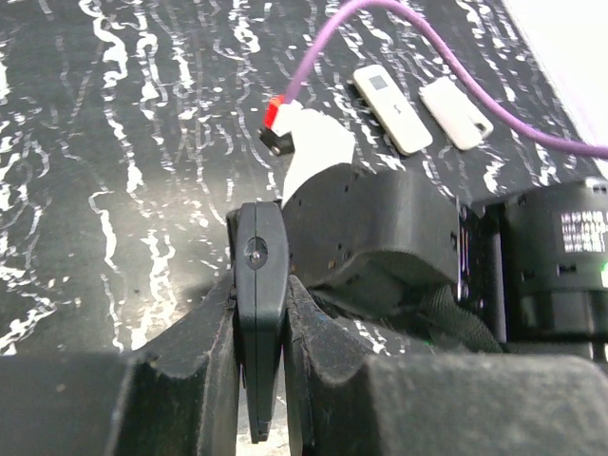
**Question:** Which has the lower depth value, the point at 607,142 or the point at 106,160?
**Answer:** the point at 106,160

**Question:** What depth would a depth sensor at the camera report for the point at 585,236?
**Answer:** around 17.4 cm

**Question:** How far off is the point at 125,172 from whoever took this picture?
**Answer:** around 40.6 cm

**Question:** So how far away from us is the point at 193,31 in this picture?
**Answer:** around 50.2 cm

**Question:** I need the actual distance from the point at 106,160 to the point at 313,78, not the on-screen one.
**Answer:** around 28.9 cm

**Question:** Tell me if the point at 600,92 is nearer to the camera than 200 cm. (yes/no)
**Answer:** yes

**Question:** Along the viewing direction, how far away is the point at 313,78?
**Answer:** around 54.9 cm

